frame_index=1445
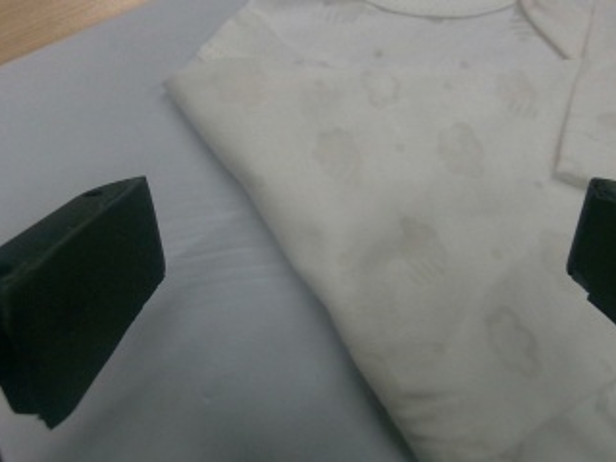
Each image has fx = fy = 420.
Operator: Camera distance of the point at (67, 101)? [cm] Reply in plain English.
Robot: The camera is 13.2 cm from the point at (67, 101).
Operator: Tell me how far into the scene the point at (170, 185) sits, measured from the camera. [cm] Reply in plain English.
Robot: I'd say 12.4 cm.
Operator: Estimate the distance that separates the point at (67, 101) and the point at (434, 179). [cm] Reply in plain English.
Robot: They're about 11.3 cm apart.
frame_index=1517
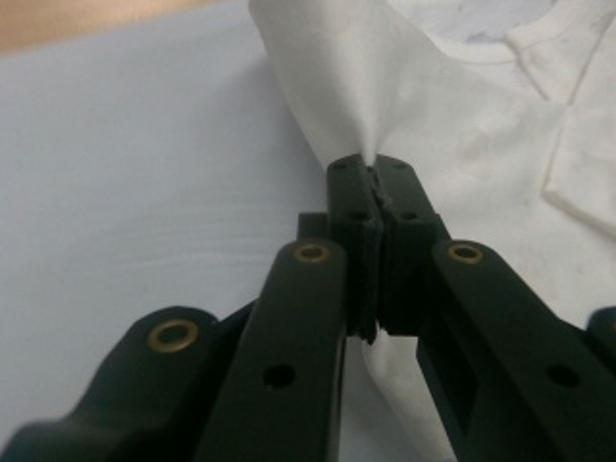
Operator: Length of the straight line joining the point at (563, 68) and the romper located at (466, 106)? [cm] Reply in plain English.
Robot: Approximately 6.0 cm.
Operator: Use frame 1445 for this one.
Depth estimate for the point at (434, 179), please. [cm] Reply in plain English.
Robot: Close to 12.0 cm.
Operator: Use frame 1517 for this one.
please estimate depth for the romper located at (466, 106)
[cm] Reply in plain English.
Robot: 14.9 cm or so.
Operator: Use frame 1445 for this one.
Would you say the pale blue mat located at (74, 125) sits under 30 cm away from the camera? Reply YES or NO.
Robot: YES
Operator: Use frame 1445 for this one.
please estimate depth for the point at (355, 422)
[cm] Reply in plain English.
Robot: Roughly 10.4 cm from the viewpoint.
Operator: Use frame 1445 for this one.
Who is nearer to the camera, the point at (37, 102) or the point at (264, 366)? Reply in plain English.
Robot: The point at (264, 366) is in front.
